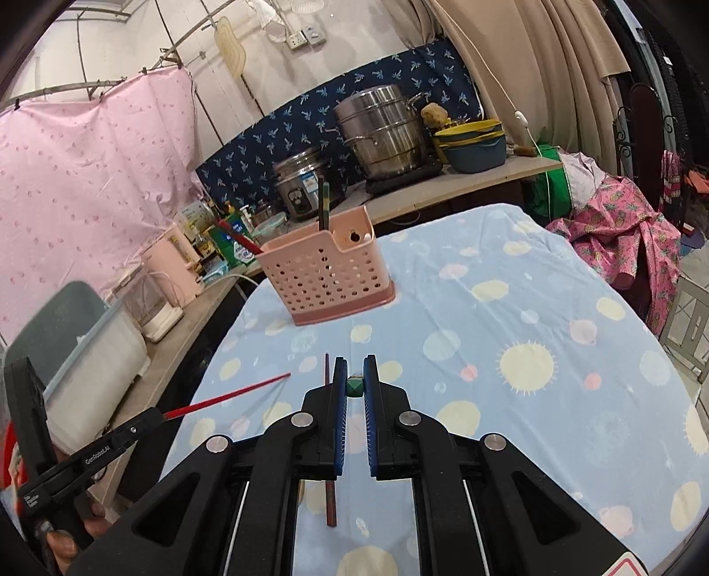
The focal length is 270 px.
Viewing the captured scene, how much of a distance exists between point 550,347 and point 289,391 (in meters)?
0.329

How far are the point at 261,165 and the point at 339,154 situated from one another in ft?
1.299

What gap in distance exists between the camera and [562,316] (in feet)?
0.845

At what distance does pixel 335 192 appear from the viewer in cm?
104.0

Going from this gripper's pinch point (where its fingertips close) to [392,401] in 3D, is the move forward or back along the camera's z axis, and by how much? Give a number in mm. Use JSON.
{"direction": "back", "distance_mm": 41}

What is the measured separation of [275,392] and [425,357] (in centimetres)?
21.1

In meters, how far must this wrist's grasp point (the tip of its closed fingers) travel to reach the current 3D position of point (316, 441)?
0.059

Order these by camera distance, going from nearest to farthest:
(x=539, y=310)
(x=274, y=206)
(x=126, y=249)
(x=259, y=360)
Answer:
1. (x=539, y=310)
2. (x=259, y=360)
3. (x=126, y=249)
4. (x=274, y=206)

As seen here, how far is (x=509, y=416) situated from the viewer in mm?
206

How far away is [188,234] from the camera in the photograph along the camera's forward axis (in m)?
1.125

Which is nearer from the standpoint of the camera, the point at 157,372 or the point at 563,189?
the point at 157,372

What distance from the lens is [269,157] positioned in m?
1.170

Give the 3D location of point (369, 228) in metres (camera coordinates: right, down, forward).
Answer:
(0.020, -0.107, 0.414)

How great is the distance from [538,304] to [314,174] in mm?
912

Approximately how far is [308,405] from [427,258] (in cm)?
43.8

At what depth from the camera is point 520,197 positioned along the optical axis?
741 millimetres

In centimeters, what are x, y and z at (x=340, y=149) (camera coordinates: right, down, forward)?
(-7.4, -69.0, 114.6)

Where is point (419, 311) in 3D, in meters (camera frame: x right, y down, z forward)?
(0.089, 0.019, 0.378)

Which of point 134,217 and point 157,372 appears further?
point 134,217

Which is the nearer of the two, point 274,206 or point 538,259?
point 538,259

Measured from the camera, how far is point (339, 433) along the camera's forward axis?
0.248ft

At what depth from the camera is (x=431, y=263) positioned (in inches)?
18.43

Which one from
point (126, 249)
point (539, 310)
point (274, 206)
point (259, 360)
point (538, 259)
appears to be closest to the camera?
point (539, 310)

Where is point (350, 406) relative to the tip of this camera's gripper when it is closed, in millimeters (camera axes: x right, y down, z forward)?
(-8, 87, 169)

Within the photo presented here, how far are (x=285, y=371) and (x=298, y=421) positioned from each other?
335 mm

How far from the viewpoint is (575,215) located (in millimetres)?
665

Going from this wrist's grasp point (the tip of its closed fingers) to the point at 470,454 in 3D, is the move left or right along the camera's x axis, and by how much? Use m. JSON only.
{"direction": "right", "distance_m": 0.032}
